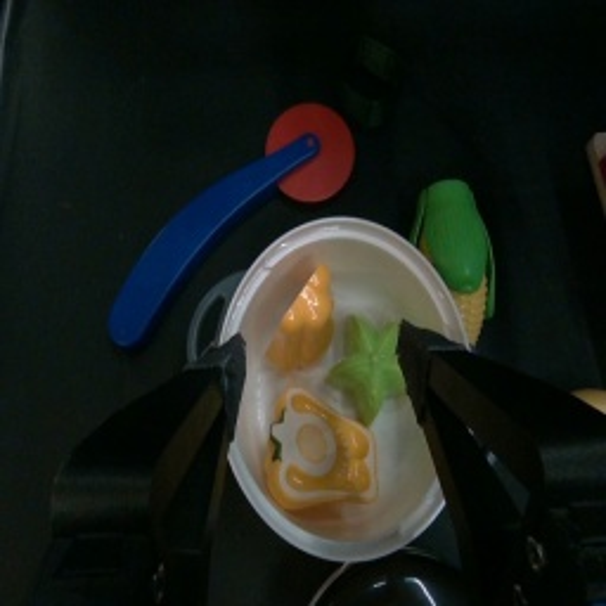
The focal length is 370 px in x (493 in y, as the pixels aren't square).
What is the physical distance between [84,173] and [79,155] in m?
0.015

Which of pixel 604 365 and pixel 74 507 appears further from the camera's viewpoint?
pixel 604 365

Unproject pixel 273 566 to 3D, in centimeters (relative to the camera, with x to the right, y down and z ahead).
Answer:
(-1.6, 10.7, 20.0)

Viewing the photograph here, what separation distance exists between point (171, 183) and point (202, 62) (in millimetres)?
91

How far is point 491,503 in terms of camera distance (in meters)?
0.104

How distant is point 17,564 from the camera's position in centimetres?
20.2

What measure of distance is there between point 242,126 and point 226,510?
20.6 cm

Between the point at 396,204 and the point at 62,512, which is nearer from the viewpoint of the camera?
the point at 62,512

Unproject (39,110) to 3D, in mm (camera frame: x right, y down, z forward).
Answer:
(-211, -116, 294)

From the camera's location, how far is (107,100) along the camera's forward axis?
296 millimetres

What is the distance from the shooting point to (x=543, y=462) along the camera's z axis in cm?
7.0

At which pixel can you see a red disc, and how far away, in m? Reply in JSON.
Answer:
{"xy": [332, 171], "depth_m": 0.267}

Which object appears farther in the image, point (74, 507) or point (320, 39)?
point (320, 39)

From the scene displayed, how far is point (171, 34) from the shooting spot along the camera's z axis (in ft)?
1.041

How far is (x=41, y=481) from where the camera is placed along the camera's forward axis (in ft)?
0.703

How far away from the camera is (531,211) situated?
0.867ft

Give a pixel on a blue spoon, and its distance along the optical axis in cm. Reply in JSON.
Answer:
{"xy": [204, 226], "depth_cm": 25.3}

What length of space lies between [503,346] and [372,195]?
0.116m

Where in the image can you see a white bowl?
(415,285)

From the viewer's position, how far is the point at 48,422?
0.734ft
